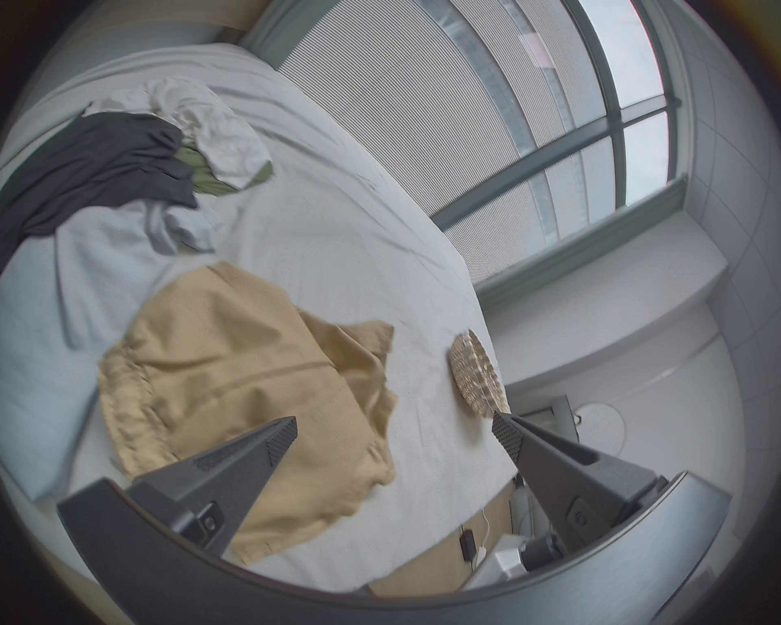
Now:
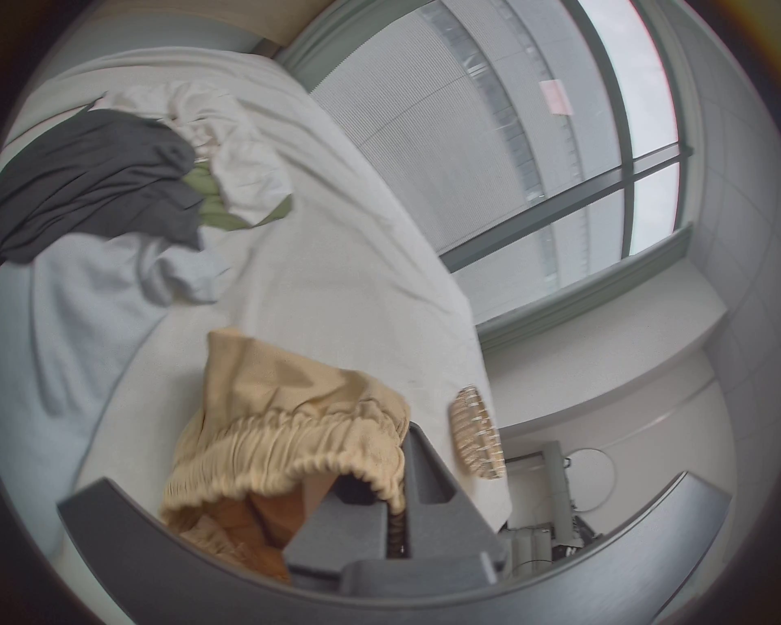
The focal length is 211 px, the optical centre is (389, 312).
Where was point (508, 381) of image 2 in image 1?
[511, 336]
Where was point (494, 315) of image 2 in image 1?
[494, 271]
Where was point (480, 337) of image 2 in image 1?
[478, 291]
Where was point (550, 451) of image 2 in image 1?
[559, 406]
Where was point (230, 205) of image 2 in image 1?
[216, 174]
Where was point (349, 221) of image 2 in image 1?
[331, 181]
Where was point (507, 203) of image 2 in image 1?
[493, 156]
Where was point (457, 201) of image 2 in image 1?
[442, 158]
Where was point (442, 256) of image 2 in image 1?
[434, 216]
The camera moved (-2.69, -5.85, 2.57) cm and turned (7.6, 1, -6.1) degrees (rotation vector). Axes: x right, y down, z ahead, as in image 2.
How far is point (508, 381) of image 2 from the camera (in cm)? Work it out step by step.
In image 1: (511, 336)
Lens distortion: too large to triangulate
Depth by eye: about 174.5 cm
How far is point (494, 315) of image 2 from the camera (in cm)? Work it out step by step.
In image 1: (494, 271)
Lens distortion: small
Corrected for the turn = (494, 271) rotated by (-7.6, -1, 6.1) degrees = (490, 311)
Shift in x = 490 - 494 = -4 px, too small to triangulate
Depth by eye: about 178.4 cm
